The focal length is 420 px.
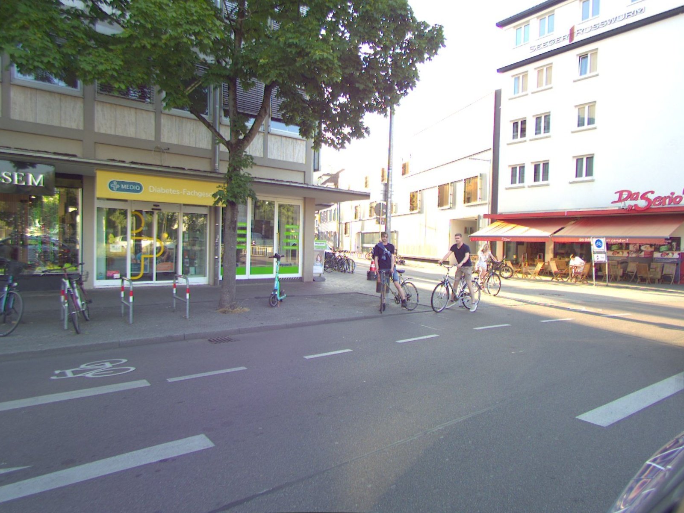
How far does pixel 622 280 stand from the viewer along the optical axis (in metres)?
21.0

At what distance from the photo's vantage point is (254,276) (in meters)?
14.4

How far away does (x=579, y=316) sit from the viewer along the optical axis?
9820 millimetres

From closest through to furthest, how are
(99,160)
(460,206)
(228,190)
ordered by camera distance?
(228,190) < (99,160) < (460,206)

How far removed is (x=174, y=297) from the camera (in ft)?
34.6

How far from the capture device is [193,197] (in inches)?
447

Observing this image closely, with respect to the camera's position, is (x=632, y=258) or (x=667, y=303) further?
(x=632, y=258)

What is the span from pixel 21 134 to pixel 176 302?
5750mm

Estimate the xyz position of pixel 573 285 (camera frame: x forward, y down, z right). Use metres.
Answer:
(18.12, 1.16, 9.54)

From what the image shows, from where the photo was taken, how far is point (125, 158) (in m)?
11.8

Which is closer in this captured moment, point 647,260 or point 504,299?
point 504,299

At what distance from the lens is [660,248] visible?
21.7 metres

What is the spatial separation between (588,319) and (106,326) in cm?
956

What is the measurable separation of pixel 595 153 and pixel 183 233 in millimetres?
22920

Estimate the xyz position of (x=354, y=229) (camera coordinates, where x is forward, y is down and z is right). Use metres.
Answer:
(59.05, -3.58, 1.59)

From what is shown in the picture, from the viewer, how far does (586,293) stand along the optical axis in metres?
14.6

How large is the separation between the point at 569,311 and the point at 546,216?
17.5 meters

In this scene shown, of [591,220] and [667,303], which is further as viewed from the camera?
[591,220]

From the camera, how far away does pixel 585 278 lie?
20.8 m

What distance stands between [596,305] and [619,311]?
1161mm

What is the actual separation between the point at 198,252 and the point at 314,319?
22.6 ft

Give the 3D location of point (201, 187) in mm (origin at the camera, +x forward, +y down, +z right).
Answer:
(11495, -1846, -3893)

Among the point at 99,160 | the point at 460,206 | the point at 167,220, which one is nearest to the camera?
the point at 99,160
